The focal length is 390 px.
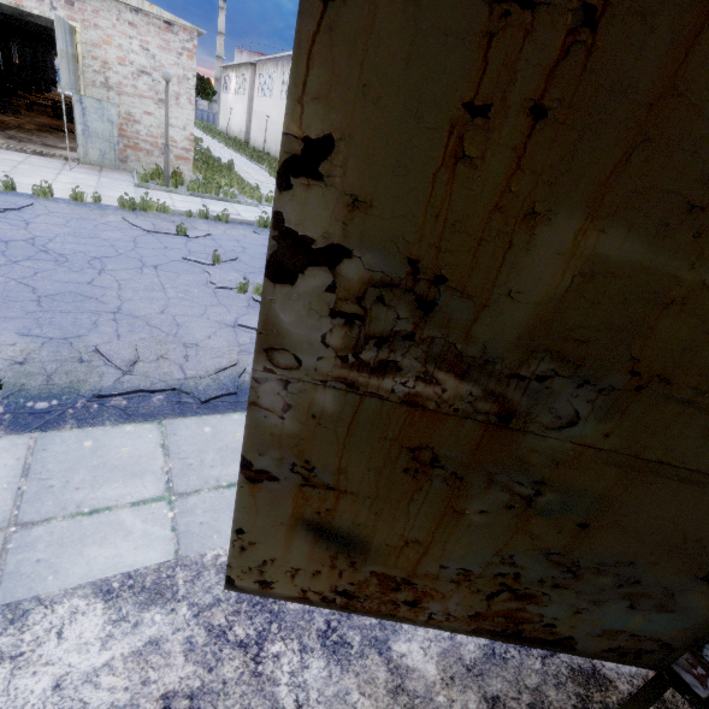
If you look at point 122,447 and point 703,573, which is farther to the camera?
point 122,447

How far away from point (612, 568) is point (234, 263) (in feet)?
27.3

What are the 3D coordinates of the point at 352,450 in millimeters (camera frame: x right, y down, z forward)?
(-10, 428, 1705)

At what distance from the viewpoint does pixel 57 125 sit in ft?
67.1

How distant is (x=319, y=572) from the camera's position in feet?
6.94

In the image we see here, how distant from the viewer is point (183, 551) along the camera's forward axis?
110 inches

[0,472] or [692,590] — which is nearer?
[692,590]

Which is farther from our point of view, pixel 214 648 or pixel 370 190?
pixel 214 648

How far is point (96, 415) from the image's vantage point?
3.75m

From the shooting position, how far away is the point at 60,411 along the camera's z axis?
369 cm

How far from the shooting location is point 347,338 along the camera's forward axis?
1.46 meters

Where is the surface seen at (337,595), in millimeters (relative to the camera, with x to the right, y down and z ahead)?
(-97, 1390, 2204)

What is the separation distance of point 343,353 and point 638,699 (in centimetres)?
277

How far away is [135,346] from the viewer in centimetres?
483

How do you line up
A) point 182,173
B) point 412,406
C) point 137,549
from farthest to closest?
point 182,173 > point 137,549 > point 412,406

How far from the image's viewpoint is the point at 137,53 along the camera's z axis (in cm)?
1340

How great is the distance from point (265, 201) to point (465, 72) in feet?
53.5

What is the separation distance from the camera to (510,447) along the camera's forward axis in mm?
1647

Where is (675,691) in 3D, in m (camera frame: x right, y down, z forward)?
(1.99, 2.09, 2.33)

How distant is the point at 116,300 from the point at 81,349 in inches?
59.0

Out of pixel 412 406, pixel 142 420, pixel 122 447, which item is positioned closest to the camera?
pixel 412 406

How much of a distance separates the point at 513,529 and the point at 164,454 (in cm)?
301

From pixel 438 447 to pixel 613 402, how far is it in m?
0.71
